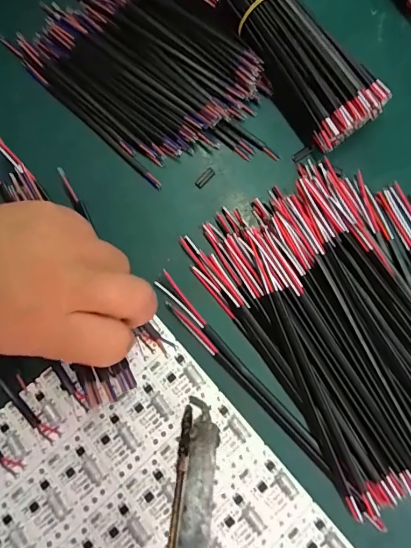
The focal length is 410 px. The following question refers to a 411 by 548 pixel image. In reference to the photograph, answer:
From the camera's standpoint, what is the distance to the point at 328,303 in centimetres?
25.2

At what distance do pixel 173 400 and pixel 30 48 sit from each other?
10.69 inches

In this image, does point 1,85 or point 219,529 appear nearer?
point 219,529

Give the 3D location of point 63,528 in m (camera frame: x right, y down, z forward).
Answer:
(-0.079, 0.140, 0.249)

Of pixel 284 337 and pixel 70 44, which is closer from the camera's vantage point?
pixel 284 337

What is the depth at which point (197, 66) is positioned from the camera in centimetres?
28.4

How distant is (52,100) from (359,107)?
216 millimetres

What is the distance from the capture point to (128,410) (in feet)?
0.848

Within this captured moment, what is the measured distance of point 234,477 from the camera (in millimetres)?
253

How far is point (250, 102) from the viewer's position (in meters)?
0.286

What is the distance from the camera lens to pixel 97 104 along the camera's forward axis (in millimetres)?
287

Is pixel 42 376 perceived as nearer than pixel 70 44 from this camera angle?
Yes

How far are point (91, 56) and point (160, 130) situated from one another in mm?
81

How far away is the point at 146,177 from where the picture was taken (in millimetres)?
283

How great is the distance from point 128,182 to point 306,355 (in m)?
0.166

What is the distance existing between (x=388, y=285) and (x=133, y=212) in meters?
0.176

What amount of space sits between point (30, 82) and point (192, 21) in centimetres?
12.8

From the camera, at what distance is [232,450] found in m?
0.255

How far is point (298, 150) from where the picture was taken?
28.3 cm

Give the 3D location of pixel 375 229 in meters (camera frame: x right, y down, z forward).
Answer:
(0.113, -0.031, 0.267)

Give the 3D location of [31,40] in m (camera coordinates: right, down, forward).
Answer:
(-0.133, -0.179, 0.297)
